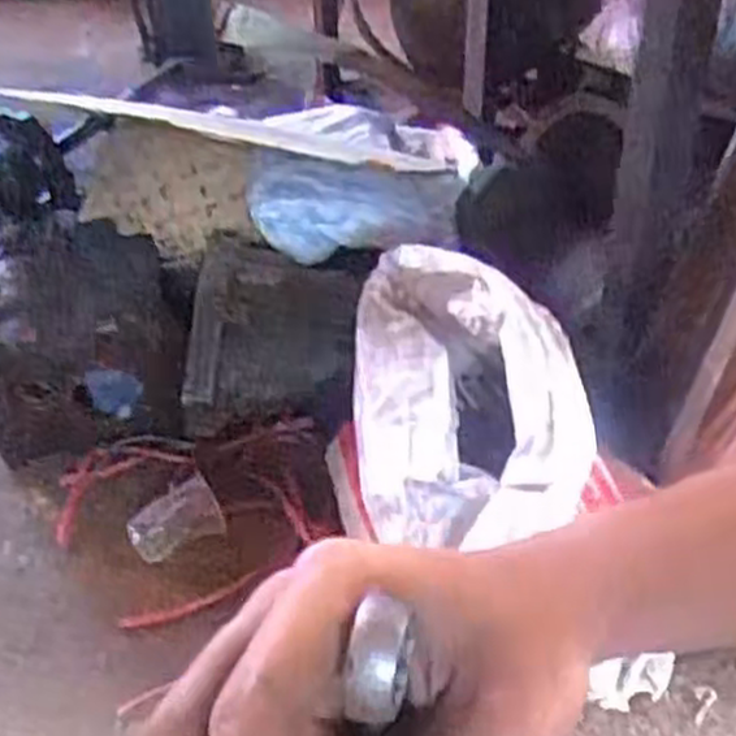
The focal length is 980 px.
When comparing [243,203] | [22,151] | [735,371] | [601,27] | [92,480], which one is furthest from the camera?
[601,27]

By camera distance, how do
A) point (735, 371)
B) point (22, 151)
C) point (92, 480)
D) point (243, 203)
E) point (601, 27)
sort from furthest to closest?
point (601, 27) > point (22, 151) > point (243, 203) > point (92, 480) > point (735, 371)

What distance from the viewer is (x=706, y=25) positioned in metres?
1.636

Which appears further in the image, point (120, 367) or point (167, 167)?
point (167, 167)

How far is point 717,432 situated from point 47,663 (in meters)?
0.638

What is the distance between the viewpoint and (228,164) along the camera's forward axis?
1.164 m

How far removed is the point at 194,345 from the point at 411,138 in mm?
564

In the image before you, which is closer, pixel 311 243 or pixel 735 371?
pixel 735 371

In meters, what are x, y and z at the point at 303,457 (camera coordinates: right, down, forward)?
(-0.076, 0.105, 1.156)

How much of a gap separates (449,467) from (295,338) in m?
0.316

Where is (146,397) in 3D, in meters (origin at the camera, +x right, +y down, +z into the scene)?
(-0.244, 0.032, 1.073)

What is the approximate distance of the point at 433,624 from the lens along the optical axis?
0.772 ft

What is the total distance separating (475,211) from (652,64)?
1.525 ft

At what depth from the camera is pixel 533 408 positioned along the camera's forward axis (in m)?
0.748

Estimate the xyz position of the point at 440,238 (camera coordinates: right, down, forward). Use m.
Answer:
(0.094, -0.169, 1.301)

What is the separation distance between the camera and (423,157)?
57.88 inches

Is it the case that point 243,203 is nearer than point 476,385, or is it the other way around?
point 476,385

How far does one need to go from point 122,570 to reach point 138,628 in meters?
0.069

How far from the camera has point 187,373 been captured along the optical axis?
106.4cm

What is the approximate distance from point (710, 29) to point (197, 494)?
3.897 feet

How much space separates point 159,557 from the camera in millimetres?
953

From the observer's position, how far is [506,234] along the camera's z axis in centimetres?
129.0

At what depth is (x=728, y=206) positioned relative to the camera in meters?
1.082
